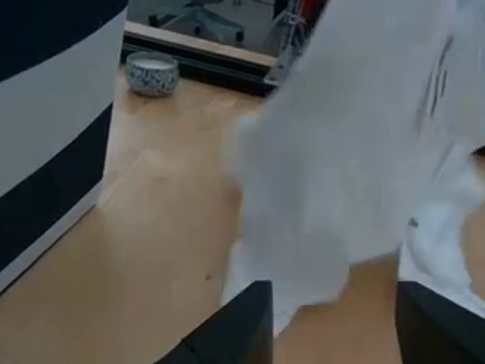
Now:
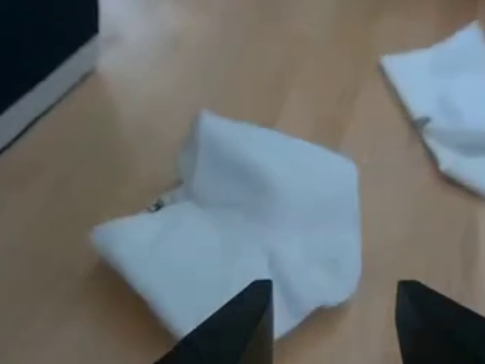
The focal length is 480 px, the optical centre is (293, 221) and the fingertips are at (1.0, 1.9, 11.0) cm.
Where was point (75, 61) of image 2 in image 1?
[84, 199]
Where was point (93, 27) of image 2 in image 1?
[100, 173]
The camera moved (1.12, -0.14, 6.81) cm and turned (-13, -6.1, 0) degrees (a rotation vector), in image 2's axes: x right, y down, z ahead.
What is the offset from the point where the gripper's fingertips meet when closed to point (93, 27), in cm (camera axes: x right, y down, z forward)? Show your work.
Match in image 1: (100, 173)
Lens distortion: small
Corrected for the turn = (100, 173) rotated by (13, 6.1, 0) degrees = (149, 62)
Disparity in x = 149 - 93 = 56 px
Pixels from centre = 149 - 293 = -144 px
Depth = (focal length · move right - pixels from centre · move ahead) / disparity = (480 · 1.12 - (-144) · 6.81) / 56 = (537.6 - (-980.64)) / 56 = 1518.24 / 56 = 27.1 cm
Right of the camera ≈ -11.4 cm
Down from the camera ≈ -11.1 cm
Offset = (right, down, depth) - fingertips = (-11.4, -11.1, 27.1) - (1.0, 1.9, 11.0) = (-12.4, -13.0, 16.1) cm
Between the fingers? no
